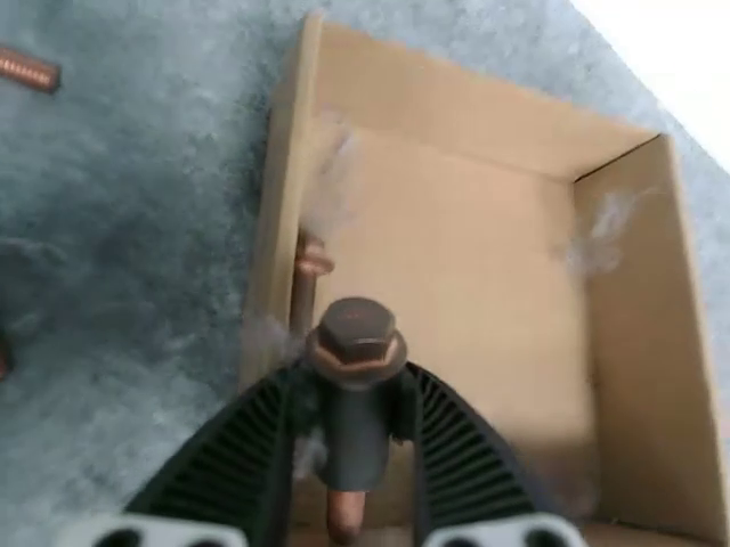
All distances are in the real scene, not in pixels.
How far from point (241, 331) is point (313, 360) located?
65 mm

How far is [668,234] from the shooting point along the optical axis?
0.20 meters

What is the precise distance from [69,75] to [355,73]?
0.09 metres

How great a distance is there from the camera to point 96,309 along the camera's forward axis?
15.4 centimetres

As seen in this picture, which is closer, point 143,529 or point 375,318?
point 143,529

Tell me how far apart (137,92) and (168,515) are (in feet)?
0.49

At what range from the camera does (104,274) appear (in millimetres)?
157

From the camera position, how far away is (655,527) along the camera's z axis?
184 mm

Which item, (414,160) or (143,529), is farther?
(414,160)

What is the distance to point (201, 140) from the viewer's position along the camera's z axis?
0.599ft

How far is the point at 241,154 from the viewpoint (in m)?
0.19

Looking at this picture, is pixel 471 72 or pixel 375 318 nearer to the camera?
pixel 375 318

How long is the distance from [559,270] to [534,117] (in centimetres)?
7.2

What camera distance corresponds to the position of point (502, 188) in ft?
0.78

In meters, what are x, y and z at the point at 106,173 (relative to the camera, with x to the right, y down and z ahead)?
(-0.087, -0.032, 0.166)

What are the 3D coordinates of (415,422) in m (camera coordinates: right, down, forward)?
(0.007, 0.030, 0.104)

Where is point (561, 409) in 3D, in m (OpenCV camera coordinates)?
(0.076, 0.056, 0.214)

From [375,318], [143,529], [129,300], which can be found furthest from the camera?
[129,300]

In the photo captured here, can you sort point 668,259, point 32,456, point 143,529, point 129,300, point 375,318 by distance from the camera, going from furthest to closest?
point 668,259, point 129,300, point 32,456, point 375,318, point 143,529

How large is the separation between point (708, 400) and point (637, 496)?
4.6cm

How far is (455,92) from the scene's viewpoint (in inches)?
7.41

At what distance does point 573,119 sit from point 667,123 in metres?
0.15

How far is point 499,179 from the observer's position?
23.7cm
